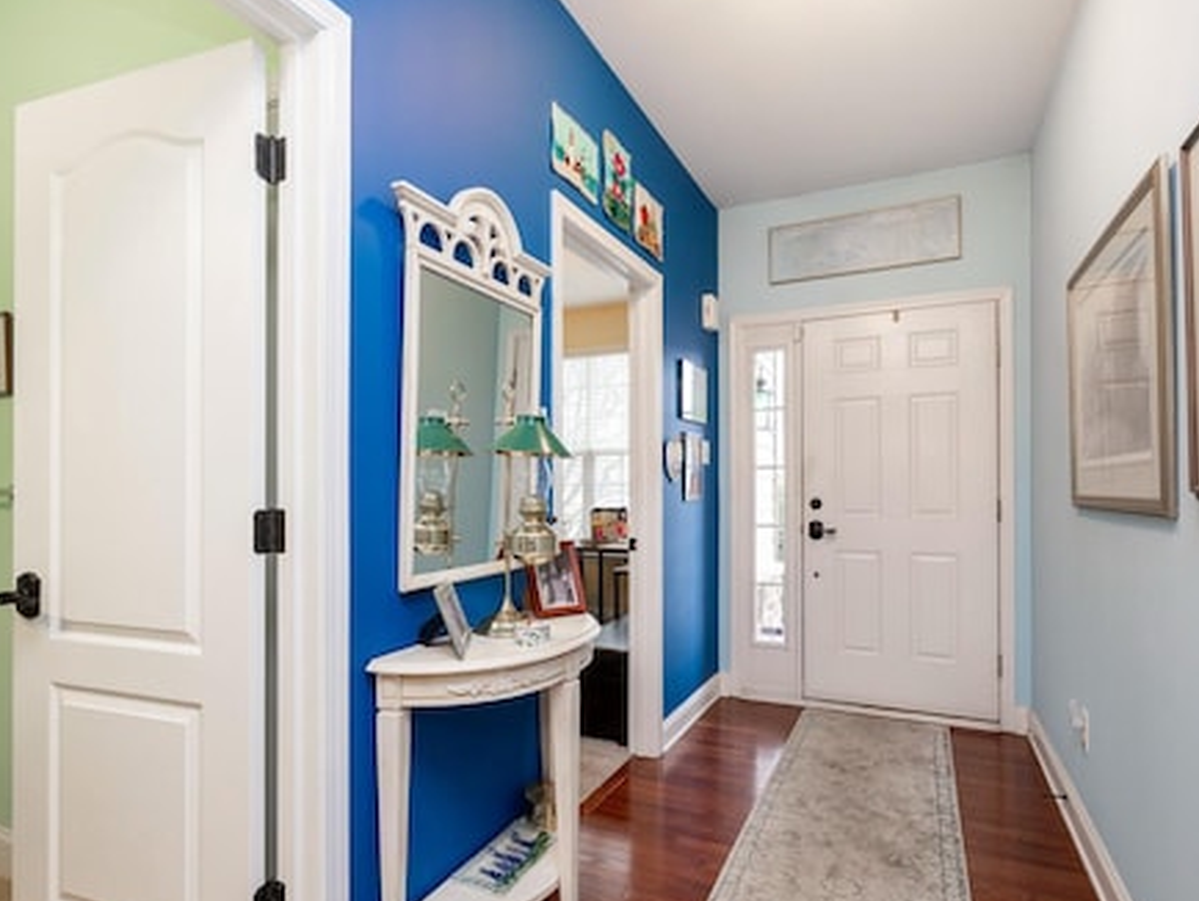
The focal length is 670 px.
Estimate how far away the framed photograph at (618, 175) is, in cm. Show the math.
Edges: (618, 139), (617, 228)
True size ≈ 34.8 cm
Size in the image = √((618 - 617)² + (228 - 139)²) = 89 px
Distance from the camera = focal length × true size / size in the image = 670 × 34.8 / 89 = 262.0 cm
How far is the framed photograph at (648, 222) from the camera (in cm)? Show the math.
Edges: (640, 182), (661, 262)
True size ≈ 35.7 cm
Size in the image = √((661 - 640)² + (262 - 182)²) = 83 px
Distance from the camera = focal length × true size / size in the image = 670 × 35.7 / 83 = 288.2 cm
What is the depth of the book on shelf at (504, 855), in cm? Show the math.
Edges: (475, 887), (542, 827)
True size ≈ 23.8 cm
Size in the image = √((542 - 475)² + (887 - 827)²) = 90 px
Distance from the camera = focal length × true size / size in the image = 670 × 23.8 / 90 = 177.2 cm
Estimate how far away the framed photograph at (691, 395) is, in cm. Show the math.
Edges: (693, 360), (693, 423)
True size ≈ 32.0 cm
Size in the image = 423 - 360 = 63 px
Distance from the camera = focal length × true size / size in the image = 670 × 32.0 / 63 = 340.3 cm
